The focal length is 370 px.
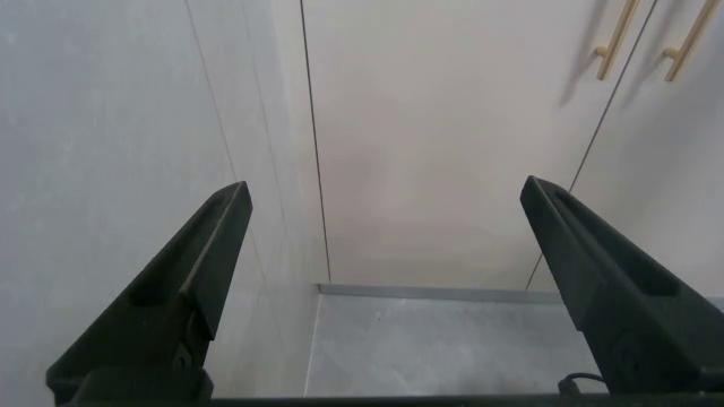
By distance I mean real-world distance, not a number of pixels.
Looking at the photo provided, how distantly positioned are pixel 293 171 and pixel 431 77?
22.7cm

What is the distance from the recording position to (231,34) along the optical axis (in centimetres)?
29.2

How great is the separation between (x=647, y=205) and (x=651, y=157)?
4.08 inches

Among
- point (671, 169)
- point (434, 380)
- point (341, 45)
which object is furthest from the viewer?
point (434, 380)

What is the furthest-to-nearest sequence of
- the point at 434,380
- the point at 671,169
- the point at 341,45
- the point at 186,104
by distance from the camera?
the point at 434,380 → the point at 671,169 → the point at 341,45 → the point at 186,104

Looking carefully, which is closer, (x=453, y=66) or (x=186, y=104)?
(x=186, y=104)

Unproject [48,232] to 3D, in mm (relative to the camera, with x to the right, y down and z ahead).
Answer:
(-121, 10, 141)

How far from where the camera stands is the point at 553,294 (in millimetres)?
833

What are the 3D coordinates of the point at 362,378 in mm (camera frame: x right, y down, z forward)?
(4, 334, 712)

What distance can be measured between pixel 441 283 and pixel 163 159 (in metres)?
0.63

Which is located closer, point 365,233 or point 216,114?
point 216,114

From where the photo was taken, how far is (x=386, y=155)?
0.55 m

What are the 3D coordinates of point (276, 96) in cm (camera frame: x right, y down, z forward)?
(-9.8, -12.8, 43.1)

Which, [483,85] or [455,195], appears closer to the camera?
[483,85]

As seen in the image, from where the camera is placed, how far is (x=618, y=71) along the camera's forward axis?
1.505ft

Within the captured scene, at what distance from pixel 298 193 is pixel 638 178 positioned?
537mm

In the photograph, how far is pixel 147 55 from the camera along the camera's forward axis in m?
0.19

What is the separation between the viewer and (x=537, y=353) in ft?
2.46

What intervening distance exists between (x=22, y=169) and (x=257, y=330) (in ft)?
0.99

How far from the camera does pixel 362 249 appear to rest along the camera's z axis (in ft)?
2.25

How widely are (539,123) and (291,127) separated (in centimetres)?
34.3

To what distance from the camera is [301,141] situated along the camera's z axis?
529mm

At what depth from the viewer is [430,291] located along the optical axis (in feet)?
2.77
